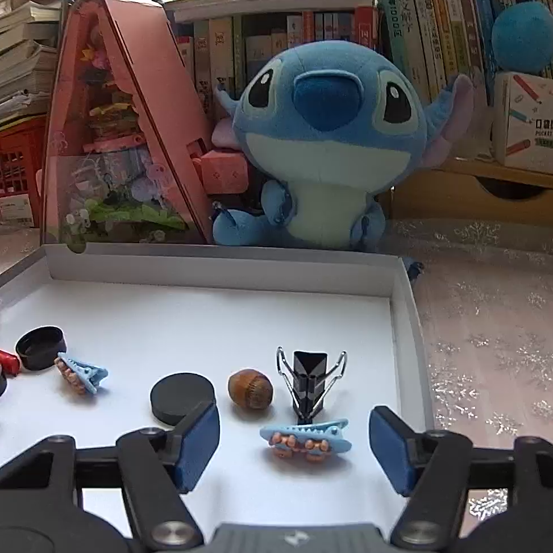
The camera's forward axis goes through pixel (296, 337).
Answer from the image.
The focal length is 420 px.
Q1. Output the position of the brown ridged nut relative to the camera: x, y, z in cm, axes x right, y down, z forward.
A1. (-2.3, 3.8, 20.0)

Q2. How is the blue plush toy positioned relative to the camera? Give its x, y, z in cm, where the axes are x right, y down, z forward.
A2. (2.0, -11.6, 26.8)

